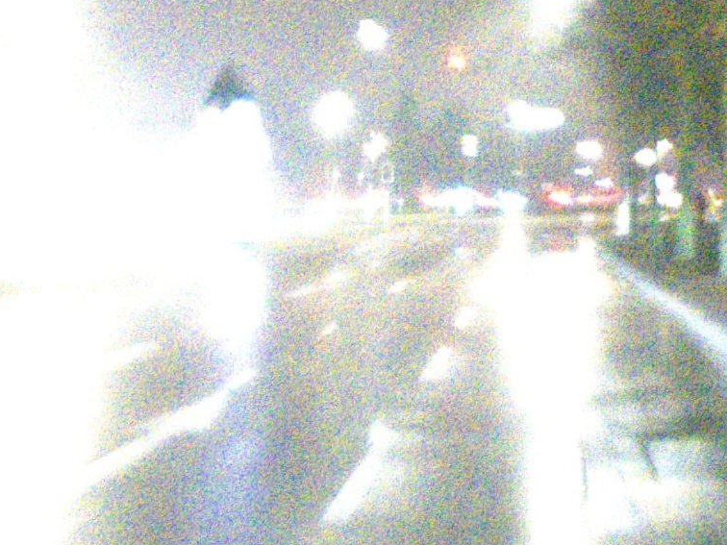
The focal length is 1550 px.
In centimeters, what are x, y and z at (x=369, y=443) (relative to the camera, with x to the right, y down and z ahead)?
(5, 106, 1028)

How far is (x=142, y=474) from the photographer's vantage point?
9.36 m

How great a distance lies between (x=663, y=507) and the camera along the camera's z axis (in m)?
8.04

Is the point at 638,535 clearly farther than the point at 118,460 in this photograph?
No

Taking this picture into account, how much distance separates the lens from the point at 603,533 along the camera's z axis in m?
7.51

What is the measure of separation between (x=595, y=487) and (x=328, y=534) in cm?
192

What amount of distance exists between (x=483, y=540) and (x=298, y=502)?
1.42m

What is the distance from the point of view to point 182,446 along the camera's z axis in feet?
33.5

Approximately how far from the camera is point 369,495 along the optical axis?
27.8 ft

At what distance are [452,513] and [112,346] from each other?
9.86m

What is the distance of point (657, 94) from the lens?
154 ft

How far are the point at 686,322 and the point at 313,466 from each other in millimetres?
12055

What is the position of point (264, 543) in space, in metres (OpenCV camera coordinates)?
(-0.45, 1.20, 7.42)

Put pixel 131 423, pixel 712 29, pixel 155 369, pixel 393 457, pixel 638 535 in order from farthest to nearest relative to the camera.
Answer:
pixel 712 29 → pixel 155 369 → pixel 131 423 → pixel 393 457 → pixel 638 535

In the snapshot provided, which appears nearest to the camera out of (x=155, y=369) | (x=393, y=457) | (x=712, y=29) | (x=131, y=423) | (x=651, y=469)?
(x=651, y=469)

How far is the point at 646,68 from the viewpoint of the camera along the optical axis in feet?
154

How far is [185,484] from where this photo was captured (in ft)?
29.7

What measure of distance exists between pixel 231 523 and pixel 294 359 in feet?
27.1

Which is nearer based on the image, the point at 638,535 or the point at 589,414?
the point at 638,535

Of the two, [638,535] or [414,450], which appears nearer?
[638,535]

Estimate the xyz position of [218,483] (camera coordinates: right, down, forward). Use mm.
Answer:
(-793, 1122, 8928)

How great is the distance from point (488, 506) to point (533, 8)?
33049 millimetres

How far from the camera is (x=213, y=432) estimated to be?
35.5ft
